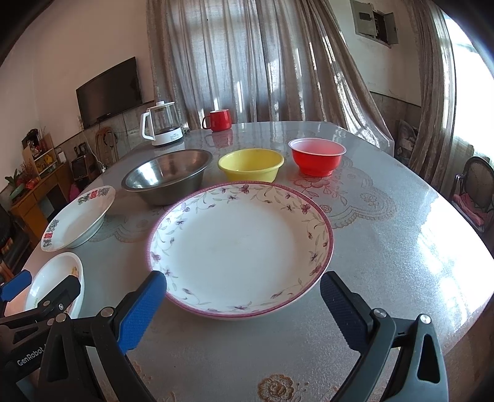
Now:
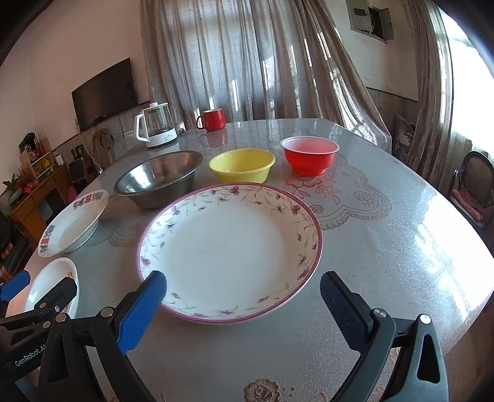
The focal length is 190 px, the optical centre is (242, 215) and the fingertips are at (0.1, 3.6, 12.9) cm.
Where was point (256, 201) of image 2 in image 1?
[266, 200]
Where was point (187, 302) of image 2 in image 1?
[200, 298]
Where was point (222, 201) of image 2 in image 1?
[232, 199]
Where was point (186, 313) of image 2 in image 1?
[200, 308]
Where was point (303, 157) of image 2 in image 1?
[311, 158]
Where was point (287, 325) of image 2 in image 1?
[300, 320]
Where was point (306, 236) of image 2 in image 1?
[317, 234]
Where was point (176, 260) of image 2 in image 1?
[186, 257]
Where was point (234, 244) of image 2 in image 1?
[246, 241]
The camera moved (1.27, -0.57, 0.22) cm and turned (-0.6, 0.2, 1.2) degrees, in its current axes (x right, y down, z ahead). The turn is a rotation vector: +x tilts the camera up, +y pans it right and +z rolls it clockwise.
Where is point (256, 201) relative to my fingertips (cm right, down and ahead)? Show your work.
Same point in image 1: (266, 200)
Lens distortion: small
Corrected for the turn = (266, 200) rotated by (0.6, -0.2, -1.2) degrees = (265, 198)
Parallax in x = 265 - 256 = 9 px, too small to triangulate
Depth by eye ≈ 26.8 cm
Right of the camera = (x - centre x) × depth / focal length = (256 - 242) × 26.8 / 190 = 2.0 cm
Down from the camera = (y - centre y) × depth / focal length = (201 - 215) × 26.8 / 190 = -2.0 cm
From the fingertips = (right, down, depth) - fingertips = (2.0, -2.0, 26.8) - (0.1, 3.6, 12.9) = (1.9, -5.6, 13.9) cm
Between the fingers? no
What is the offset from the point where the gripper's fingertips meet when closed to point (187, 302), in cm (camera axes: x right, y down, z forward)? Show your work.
Same point in image 1: (200, 298)
Lens distortion: too large to triangulate
Depth by eye ≈ 15.5 cm
Right of the camera ≈ -5.0 cm
Down from the camera ≈ 7.9 cm
From the fingertips = (right, down, depth) - fingertips = (-5.0, 7.9, 15.5) - (0.1, 3.6, 12.9) = (-5.1, 4.3, 2.6) cm
Between the fingers? no
